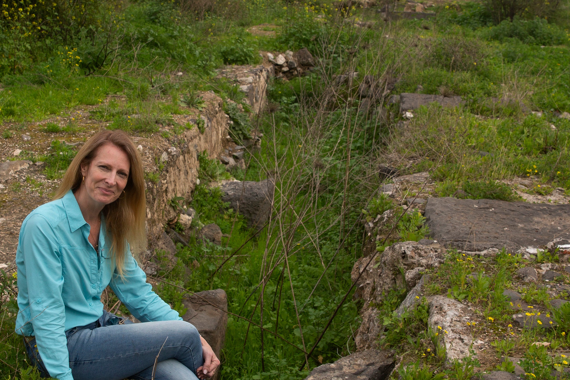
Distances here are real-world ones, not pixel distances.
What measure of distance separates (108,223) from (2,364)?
0.81 m

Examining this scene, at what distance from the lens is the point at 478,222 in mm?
4547

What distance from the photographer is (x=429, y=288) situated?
3707 millimetres

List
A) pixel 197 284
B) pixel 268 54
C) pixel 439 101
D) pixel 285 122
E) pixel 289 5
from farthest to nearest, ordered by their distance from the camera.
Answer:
pixel 289 5 → pixel 268 54 → pixel 285 122 → pixel 439 101 → pixel 197 284

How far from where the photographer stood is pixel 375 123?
7.91 metres

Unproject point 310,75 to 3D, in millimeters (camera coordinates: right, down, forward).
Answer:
(473, -2073, 11152)

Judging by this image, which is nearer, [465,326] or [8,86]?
[465,326]

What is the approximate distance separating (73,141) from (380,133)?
3849 millimetres

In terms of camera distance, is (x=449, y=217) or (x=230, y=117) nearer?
(x=449, y=217)

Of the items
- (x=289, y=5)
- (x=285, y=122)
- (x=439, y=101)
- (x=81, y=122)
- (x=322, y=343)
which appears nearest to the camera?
(x=322, y=343)

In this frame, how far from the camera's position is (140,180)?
9.97ft

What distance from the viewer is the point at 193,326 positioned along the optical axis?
3.17 m

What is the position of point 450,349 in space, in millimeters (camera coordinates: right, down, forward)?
(841, 805, 3072)

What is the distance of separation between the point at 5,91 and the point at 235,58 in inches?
179

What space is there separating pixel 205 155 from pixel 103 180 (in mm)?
4995

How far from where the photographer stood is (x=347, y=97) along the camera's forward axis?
8674 mm

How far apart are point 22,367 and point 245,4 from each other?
1292 cm

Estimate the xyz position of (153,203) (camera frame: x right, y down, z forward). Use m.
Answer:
(-1.21, 0.12, 5.84)

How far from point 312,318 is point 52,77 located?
5.07 m

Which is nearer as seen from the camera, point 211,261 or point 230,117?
point 211,261

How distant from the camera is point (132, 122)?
22.3 feet

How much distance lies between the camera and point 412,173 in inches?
235

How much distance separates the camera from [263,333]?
15.4ft
